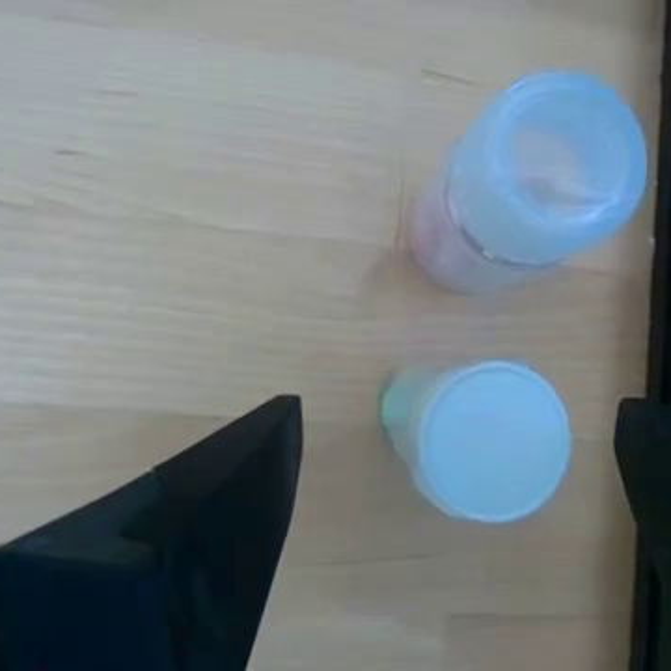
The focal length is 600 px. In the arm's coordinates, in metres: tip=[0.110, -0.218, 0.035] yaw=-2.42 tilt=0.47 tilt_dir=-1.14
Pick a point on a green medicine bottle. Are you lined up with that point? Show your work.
Green medicine bottle: at (474, 438)
Going straight down, the gripper lands at: (464, 434)
Gap right in the picture ~ -0.002 m
Gap up in the picture ~ 0.001 m
Picture right, in the arm's axes = (cos(yaw), sin(yaw)) = (cos(-2.42), sin(-2.42)) = (-0.751, -0.661)
Picture up, in the arm's axes = (-sin(yaw), cos(yaw)) = (0.661, -0.751)
Move = gap right * picture right + gap up * picture up = -0.002 * (-0.751, -0.661) + 0.001 * (0.661, -0.751) = (0.002, 0.001) m
Target = tip + move = (0.110, -0.218) + (0.002, 0.001) = (0.112, -0.217) m
Distance to move = sqrt(0.002**2 + 0.001**2) = 0.002 m
Lined up (within 0.02 m)? 0.002 < 0.02, so yes
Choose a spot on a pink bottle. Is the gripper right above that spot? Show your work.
Pink bottle: at (528, 178)
Going straight down, the gripper lands at: (464, 434)
Gap right in the picture ~ 0.007 m
Gap up in the picture ~ 0.043 m
Picture right, in the arm's axes = (cos(yaw), sin(yaw)) = (cos(-2.42), sin(-2.42)) = (-0.751, -0.661)
Picture up, in the arm's axes = (-sin(yaw), cos(yaw)) = (0.661, -0.751)
Move = gap right * picture right + gap up * picture up = 0.007 * (-0.751, -0.661) + 0.043 * (0.661, -0.751) = (0.023, -0.037) m
Target = tip + move = (0.110, -0.218) + (0.023, -0.037) = (0.133, -0.255) m
Distance to move = sqrt(0.023**2 + (-0.037)**2) = 0.044 m
Lined up (within 0.02 m)? 0.044 >= 0.02, so no
